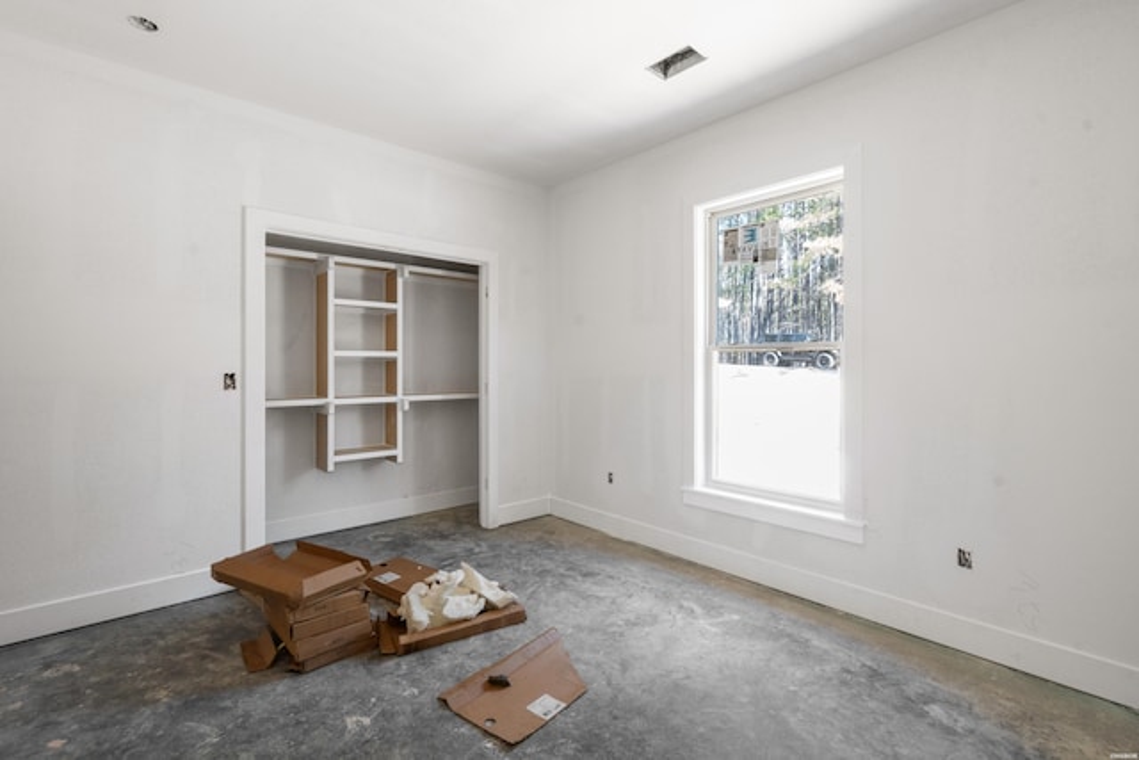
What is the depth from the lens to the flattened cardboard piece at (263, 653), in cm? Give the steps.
Opposite edges: (243, 663), (279, 642)
Actual size across the line of sight: about 18.4 cm
Size in the image = sqrt((279 - 243)^2 + (663 - 642)^2) = 42 px
Focal length: about 540 px
Distance from the camera = focal length * actual size / size in the image = 540 * 18.4 / 42 = 236.6 cm
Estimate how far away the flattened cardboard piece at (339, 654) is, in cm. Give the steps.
Opposite edges: (292, 670), (376, 638)
Actual size across the line of sight: about 40.8 cm
Size in the image = sqrt((376 - 292)^2 + (670 - 638)^2) = 90 px
Distance from the camera = focal length * actual size / size in the image = 540 * 40.8 / 90 = 244.8 cm
